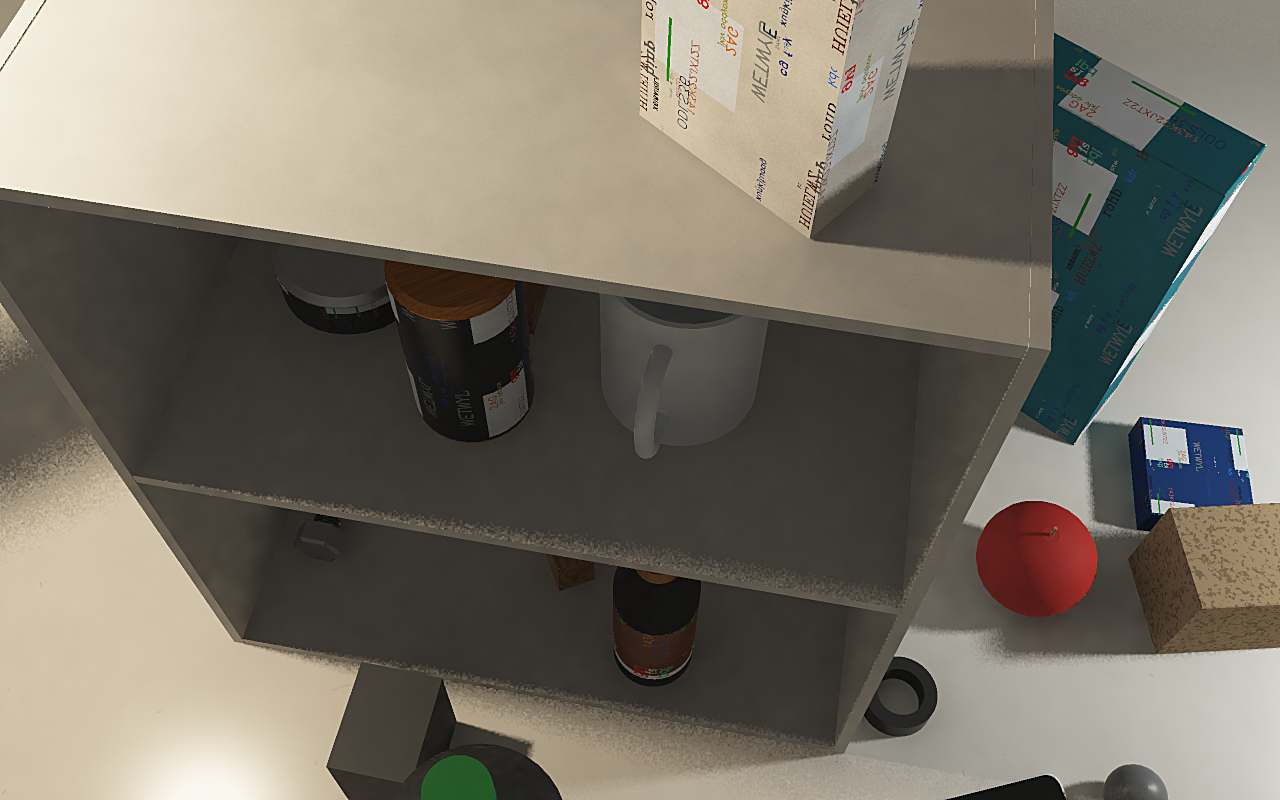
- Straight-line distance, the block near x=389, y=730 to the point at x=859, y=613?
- around 307 millimeters
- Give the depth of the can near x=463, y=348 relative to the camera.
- around 610 millimeters
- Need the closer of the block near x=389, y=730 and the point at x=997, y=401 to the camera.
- the point at x=997, y=401
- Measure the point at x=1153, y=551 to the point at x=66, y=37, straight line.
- around 745 millimeters
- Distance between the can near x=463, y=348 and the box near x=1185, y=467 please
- around 594 millimeters
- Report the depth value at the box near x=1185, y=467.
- around 936 millimeters
